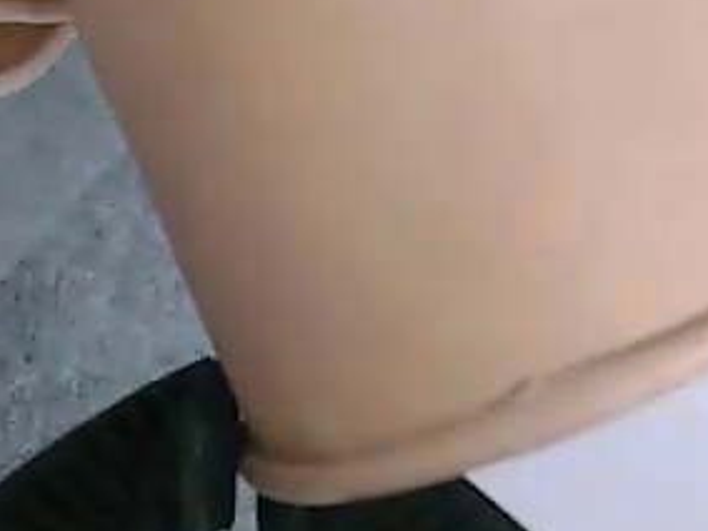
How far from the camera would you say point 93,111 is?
1.277 ft

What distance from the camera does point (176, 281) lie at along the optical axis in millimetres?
444

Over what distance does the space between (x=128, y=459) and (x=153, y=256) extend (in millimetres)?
329

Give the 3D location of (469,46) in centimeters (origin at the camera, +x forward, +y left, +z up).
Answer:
(8.5, -0.9, 1.7)

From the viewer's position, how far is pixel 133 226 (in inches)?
16.43

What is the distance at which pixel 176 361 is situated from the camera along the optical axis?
0.45 metres

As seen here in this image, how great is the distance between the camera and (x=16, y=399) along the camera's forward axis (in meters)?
0.38

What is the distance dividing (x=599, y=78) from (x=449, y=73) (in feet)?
0.04

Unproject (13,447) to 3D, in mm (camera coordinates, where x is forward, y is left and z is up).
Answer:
(385, 115, -61)

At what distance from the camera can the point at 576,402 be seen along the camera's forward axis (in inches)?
3.47

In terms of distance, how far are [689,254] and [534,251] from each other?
0.46 inches

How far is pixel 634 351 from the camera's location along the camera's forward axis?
0.09 meters

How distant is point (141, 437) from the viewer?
110 millimetres

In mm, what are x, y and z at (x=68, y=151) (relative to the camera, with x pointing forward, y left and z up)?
(382, 98, 39)

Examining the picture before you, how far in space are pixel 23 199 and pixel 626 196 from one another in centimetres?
31.1

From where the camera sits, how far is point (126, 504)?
0.10 meters
